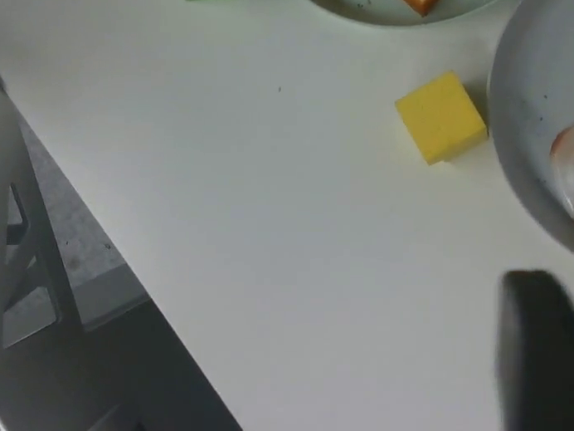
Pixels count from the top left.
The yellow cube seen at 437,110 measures 3 cm across.
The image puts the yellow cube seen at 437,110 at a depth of 38 cm.
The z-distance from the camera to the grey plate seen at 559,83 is 40 cm.
